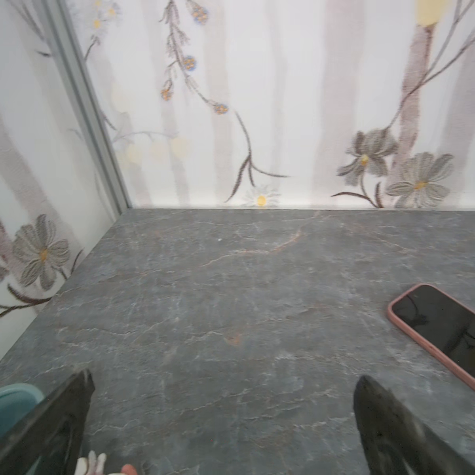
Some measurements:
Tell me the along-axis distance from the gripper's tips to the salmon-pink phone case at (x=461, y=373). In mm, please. 105 millimeters
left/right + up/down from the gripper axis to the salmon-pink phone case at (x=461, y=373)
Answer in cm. right by 23 centimeters, down by 14 centimeters
